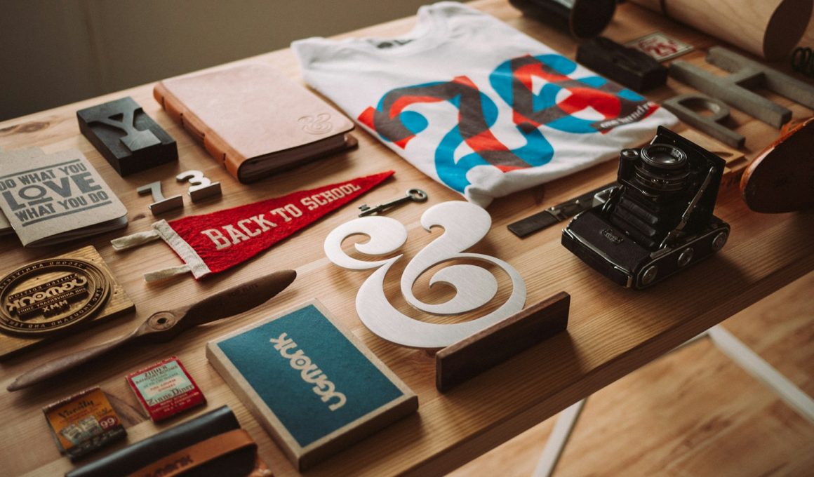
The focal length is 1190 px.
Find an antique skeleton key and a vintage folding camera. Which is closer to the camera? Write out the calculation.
Antique skeleton key: at (394, 203), depth ≈ 109.2 cm
Vintage folding camera: at (654, 214), depth ≈ 98.5 cm
Comparison: 98.5 < 109.2
Closer to the camera: vintage folding camera
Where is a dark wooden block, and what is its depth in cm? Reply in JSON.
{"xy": [500, 341], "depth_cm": 91.2}
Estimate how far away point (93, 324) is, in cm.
95.3
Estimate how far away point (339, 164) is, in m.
1.153
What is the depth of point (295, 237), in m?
1.055
